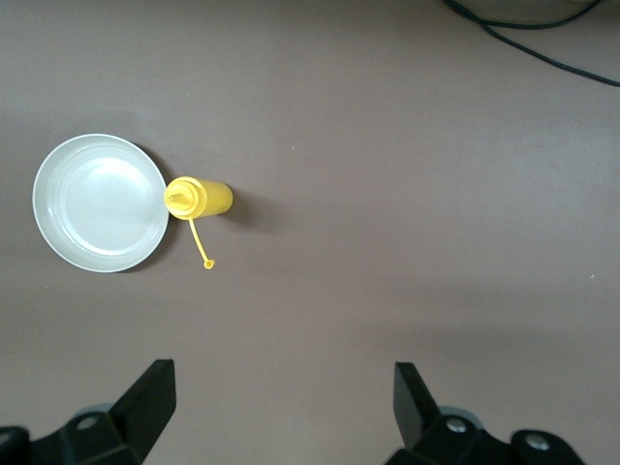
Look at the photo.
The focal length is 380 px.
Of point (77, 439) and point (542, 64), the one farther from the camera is point (542, 64).
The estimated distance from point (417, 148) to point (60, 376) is 65 centimetres.
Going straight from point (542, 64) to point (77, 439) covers 64 centimetres.
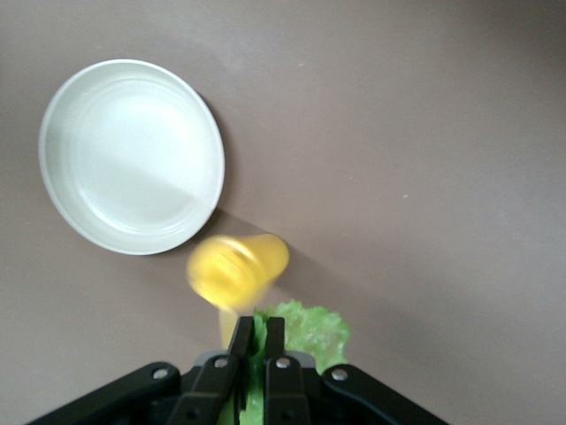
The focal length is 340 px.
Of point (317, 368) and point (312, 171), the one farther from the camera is point (312, 171).
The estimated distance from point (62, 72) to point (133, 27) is 9 centimetres.
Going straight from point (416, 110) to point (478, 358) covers 28 centimetres.
